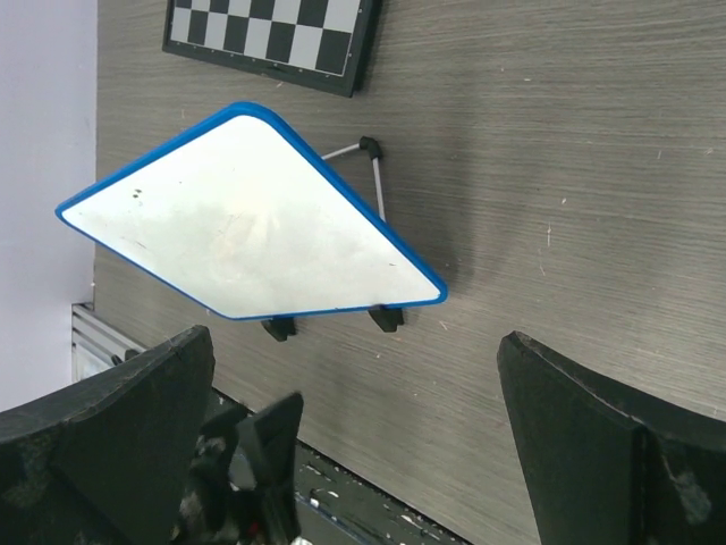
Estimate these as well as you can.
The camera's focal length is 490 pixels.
**Question:** how far is the chessboard at x=295, y=40 off the gripper centerline, left or right?
**Answer:** 6.1 centimeters left

**Question:** How far is it, along the gripper's heading, from the fingertips to the chessboard at x=295, y=40?
**Answer:** 38.1 centimeters

**Question:** Is the whiteboard at x=231, y=215 still farther away than 40 centimeters along the line the tool tip is pointing?
**Answer:** no

